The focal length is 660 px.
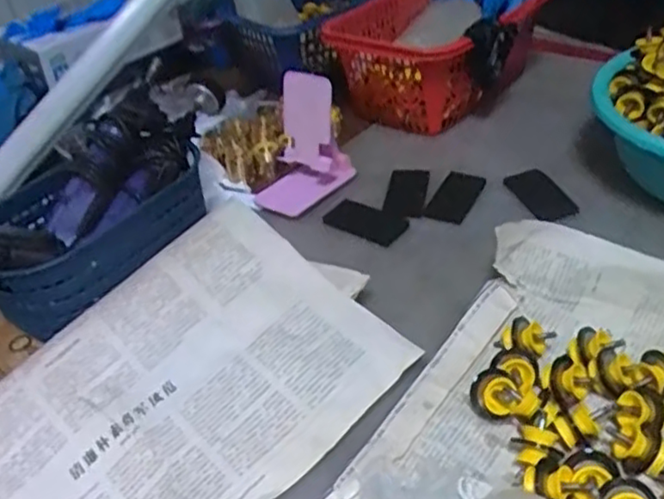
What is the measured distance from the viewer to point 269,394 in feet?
1.601

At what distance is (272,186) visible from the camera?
731 mm

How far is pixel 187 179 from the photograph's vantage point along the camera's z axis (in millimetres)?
626

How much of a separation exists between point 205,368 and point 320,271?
12.4cm

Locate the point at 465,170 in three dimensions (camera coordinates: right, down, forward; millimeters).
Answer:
(147, -87, 730)

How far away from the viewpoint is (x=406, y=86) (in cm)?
78.7

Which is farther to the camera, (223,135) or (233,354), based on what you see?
(223,135)

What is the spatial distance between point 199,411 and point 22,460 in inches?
5.20

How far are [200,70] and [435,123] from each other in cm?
33.6

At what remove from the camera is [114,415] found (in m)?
0.485

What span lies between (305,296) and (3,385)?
240 mm

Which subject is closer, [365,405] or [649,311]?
[365,405]

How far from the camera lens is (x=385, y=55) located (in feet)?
2.619

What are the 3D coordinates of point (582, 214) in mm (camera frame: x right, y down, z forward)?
(243, -34, 643)

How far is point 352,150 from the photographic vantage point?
31.09 inches

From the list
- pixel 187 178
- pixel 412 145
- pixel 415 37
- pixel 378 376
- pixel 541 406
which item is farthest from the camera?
pixel 415 37

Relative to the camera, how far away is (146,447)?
0.472 m

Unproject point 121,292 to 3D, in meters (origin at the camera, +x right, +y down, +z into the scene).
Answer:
(-0.175, 0.035, 0.552)

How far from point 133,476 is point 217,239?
200mm

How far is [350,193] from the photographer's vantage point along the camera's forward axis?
71.3 cm

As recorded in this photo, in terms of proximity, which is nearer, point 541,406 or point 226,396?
point 541,406

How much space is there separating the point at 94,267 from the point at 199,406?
0.154 m

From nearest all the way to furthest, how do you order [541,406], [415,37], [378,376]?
[541,406] < [378,376] < [415,37]
